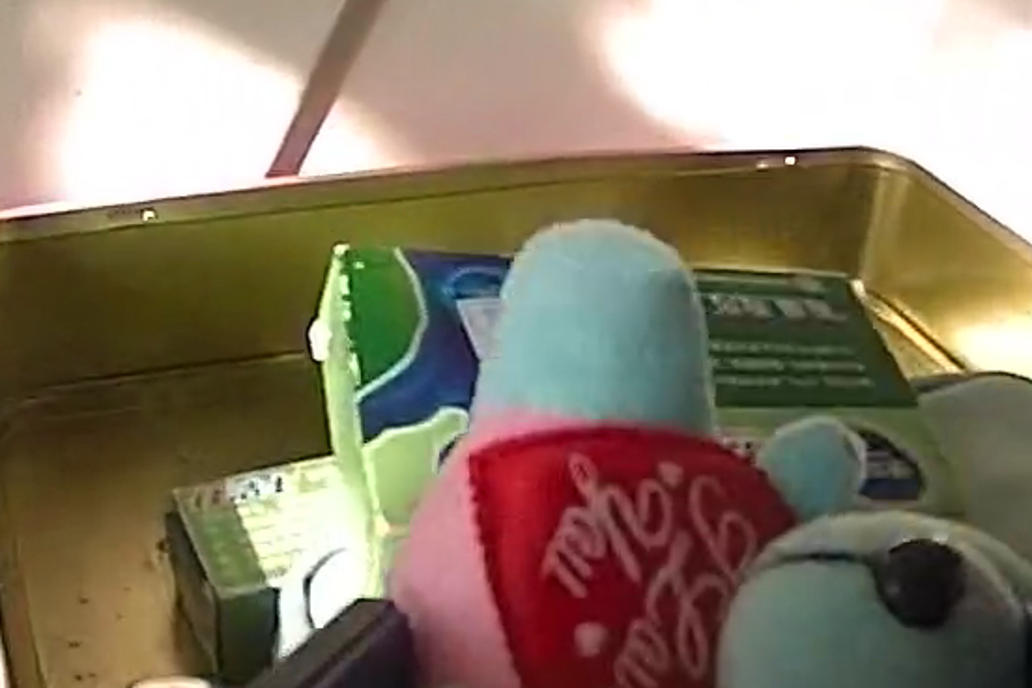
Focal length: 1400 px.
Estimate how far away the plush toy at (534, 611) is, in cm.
14.7
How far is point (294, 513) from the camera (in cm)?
31.3
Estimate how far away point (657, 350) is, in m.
0.17
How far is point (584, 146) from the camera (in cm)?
47.7
